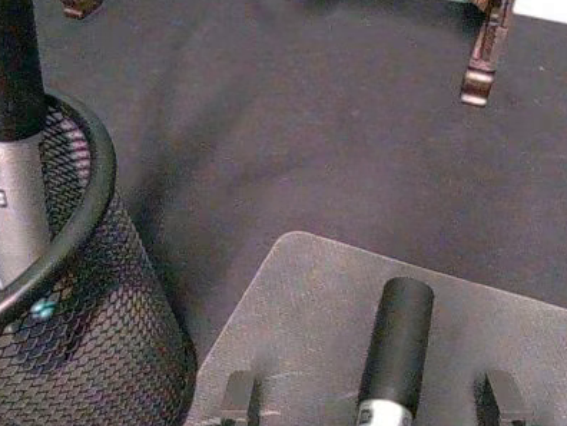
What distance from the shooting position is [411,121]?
0.284 metres

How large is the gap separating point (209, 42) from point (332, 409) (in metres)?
0.236

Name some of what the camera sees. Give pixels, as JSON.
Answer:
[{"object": "water-based marker", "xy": [387, 399]}]

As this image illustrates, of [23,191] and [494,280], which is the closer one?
[23,191]

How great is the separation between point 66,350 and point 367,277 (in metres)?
0.122

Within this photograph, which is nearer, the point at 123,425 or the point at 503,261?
the point at 123,425

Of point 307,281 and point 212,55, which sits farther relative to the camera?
point 212,55

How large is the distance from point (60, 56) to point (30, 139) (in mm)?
224

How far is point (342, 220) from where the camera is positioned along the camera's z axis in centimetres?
24.4

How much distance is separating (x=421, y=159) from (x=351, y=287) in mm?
80

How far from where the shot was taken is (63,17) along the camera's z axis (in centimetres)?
37.1

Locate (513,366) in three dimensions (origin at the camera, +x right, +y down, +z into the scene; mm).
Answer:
(81, 54, 191)

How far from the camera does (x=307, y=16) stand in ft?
1.167

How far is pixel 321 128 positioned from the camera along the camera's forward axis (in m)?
0.285

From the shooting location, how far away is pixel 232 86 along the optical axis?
1.027ft

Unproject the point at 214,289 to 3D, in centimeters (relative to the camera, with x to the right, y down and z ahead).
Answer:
(-2.7, 3.0, 22.6)

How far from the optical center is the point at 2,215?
0.152 m

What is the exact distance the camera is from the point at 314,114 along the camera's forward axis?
293 mm
